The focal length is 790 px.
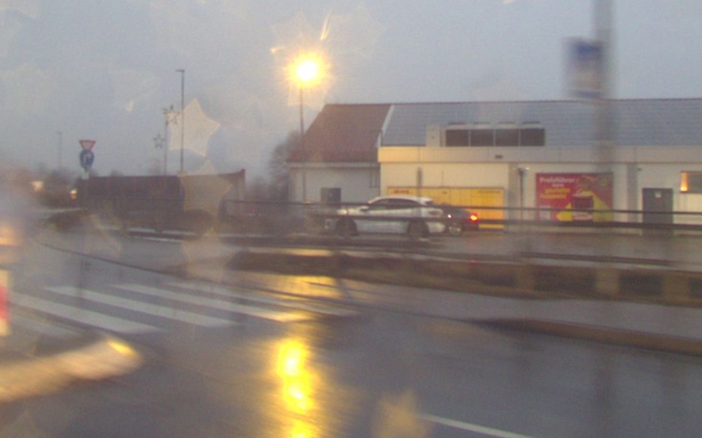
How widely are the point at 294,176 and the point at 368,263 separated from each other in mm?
31854

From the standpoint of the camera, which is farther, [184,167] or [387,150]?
[184,167]

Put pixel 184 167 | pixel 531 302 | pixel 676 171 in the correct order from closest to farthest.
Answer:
1. pixel 531 302
2. pixel 676 171
3. pixel 184 167

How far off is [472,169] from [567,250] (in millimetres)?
26880

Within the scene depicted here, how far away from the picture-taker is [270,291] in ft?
41.1

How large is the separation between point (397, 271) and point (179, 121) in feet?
109

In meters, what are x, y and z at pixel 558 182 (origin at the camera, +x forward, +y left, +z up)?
(38.71, -9.70, 1.74)

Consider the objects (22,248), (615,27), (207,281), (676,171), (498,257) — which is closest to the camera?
(22,248)

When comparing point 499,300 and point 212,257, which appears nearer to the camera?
point 499,300

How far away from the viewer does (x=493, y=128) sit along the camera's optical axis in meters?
40.3

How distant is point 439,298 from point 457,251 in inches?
116

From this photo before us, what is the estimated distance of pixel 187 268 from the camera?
15.2 m

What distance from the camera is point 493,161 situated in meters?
39.0

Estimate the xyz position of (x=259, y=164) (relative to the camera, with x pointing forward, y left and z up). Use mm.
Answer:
(22989, 2683, 1559)

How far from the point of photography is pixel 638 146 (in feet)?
125

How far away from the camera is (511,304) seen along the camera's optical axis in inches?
462

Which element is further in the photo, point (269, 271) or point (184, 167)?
point (184, 167)

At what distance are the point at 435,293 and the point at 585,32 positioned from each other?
4.21 metres

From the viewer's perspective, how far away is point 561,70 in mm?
10805

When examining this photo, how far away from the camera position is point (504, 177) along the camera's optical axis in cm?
3908

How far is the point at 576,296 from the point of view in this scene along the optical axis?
37.9 feet

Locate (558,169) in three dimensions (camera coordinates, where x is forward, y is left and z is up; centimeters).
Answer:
(3872, -968, 234)

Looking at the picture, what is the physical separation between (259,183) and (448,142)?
19481mm
